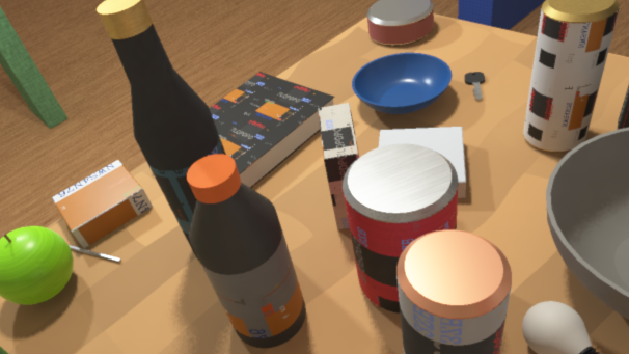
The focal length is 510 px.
Is the box at pixel [337, 154] at a shallower depth than the can at pixel [401, 19]?
A) Yes
B) No
-> A
If I drew a straight line from the can at pixel [401, 19] to the box at pixel [337, 154], how long would it be?
A) 32.3 cm
B) 63.6 cm
C) 125.2 cm
-> A
For this image, determine the depth of pixel [104, 32].
A) 464.7 cm
B) 250.3 cm
C) 134.8 cm
D) 72.6 cm
-> B
Check whether the distance from the camera to pixel [469, 304] exceeds 10 cm.
A) No
B) Yes
-> B
Find which of pixel [420, 248] and pixel [388, 287] lies farther from the camera.
A) pixel [388, 287]
B) pixel [420, 248]
-> A
What depth does the camera see pixel [180, 190] at?
A) 65.3 cm
B) 38.6 cm
-> B
